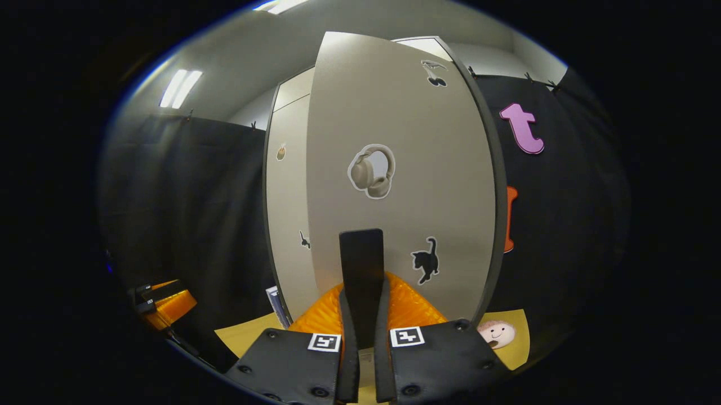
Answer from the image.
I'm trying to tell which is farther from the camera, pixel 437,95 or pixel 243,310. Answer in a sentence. Ranking pixel 437,95 and pixel 243,310 by depth, the farther comes out as pixel 243,310.
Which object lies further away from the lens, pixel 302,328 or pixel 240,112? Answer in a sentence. As for pixel 302,328 and pixel 240,112, the farther away is pixel 240,112.
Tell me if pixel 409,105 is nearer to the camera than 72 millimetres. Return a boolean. false
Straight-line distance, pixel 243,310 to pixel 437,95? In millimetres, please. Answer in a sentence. distance from pixel 243,310 to pixel 437,95 is roughly 1571 millimetres
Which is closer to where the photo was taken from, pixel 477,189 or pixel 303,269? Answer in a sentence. Between pixel 477,189 and pixel 303,269, the lens is nearest to pixel 477,189.
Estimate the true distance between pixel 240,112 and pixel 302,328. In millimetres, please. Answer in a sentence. Measured in 3D, the distance from pixel 240,112 to pixel 302,328 is 2809 millimetres.
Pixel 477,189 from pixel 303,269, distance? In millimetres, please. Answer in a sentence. The distance from pixel 477,189 to pixel 303,269 is 397 millimetres.
